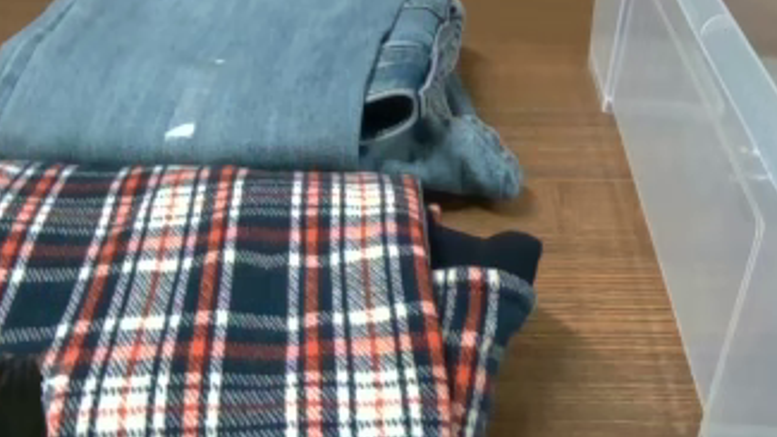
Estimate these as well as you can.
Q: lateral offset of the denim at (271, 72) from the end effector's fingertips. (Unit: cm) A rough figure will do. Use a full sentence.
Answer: The horizontal offset in the image from the tool tip to the denim at (271, 72) is 7 cm to the left.
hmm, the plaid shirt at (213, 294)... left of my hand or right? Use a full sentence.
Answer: Relative to my fingers, the plaid shirt at (213, 294) is on my left.
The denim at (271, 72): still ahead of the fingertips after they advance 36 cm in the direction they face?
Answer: no
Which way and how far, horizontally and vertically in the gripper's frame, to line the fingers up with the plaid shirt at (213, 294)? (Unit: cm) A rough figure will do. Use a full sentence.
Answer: To line the gripper up with the plaid shirt at (213, 294) in its own frame, it should move 7 cm to the left and 9 cm down.
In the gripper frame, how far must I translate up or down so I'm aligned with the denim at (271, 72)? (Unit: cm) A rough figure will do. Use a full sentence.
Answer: The TCP, moving up or down in the tool frame to center on the denim at (271, 72), needs to go 7 cm down.
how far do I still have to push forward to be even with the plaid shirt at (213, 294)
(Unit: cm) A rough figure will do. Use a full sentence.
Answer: The along-axis distance from the fingertips to the plaid shirt at (213, 294) works out to 13 cm.
